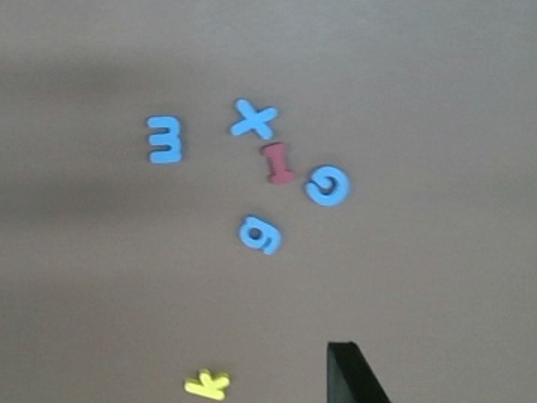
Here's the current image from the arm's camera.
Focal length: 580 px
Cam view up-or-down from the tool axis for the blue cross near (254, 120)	up
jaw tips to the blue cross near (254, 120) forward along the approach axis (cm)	28.9
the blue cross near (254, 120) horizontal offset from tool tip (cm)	5.9 to the right
